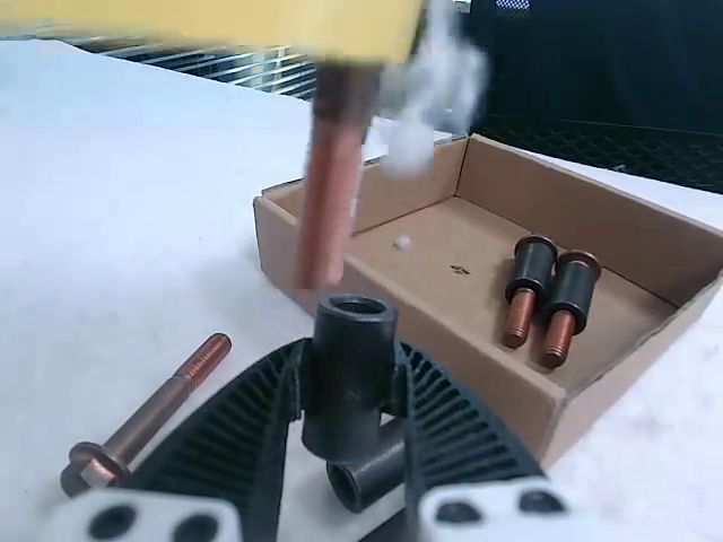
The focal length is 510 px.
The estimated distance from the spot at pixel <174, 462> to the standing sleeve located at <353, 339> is 4.3 cm.
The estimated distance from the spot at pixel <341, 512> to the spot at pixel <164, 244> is 18.9 cm.
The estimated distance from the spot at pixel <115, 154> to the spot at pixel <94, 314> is 20.2 cm.
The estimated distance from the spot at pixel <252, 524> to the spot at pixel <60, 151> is 40.2 cm.
